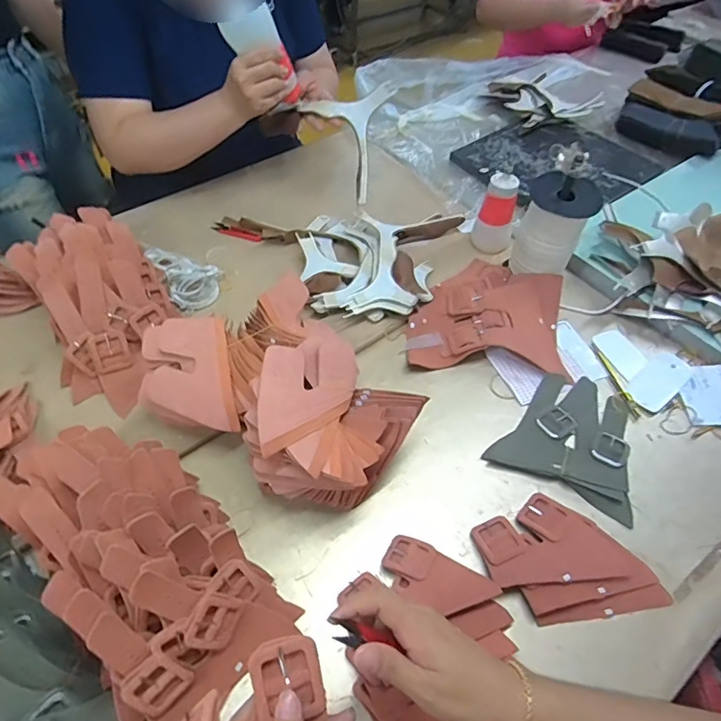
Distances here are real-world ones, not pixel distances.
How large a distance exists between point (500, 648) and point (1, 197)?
3.485 feet

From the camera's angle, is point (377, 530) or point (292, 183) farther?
point (292, 183)

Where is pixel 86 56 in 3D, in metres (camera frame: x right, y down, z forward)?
(-0.469, -0.521, 0.862)

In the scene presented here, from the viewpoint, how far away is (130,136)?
0.838m

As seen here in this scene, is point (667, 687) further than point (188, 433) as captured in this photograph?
No

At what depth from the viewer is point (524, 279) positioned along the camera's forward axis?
0.794 metres

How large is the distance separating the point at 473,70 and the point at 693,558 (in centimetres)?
136.2

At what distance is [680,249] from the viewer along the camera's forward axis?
0.789 meters

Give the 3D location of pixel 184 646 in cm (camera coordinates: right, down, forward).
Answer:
(-16.0, 26.0, 45.2)

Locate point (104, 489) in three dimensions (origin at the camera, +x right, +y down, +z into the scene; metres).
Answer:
(-0.251, 0.126, 0.487)

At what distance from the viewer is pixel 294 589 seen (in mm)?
544

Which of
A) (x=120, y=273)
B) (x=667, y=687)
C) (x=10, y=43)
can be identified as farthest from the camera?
(x=10, y=43)

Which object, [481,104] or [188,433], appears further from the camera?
[481,104]

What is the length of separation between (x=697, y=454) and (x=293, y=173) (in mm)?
845

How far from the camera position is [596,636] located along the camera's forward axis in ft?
1.708

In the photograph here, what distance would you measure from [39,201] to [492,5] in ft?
4.195

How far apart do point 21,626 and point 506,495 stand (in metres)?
0.527

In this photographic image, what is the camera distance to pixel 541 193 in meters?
0.705

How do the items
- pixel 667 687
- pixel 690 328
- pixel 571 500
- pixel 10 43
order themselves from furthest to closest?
pixel 10 43 > pixel 690 328 > pixel 571 500 > pixel 667 687

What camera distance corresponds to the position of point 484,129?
45.21 inches

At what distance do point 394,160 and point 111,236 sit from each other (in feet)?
1.922

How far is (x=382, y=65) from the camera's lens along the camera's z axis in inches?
57.24

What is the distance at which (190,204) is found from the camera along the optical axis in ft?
3.218
